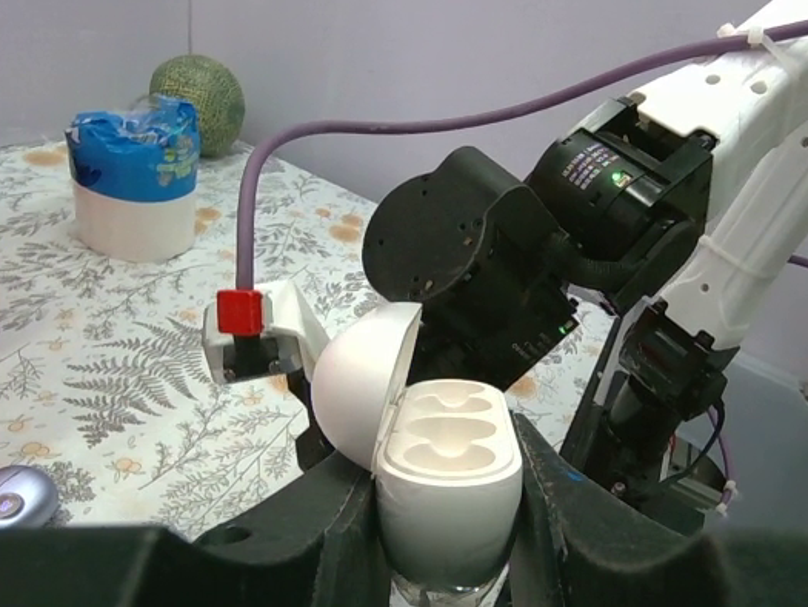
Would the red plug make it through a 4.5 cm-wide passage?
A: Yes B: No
A
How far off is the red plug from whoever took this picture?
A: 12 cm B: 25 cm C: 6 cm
B
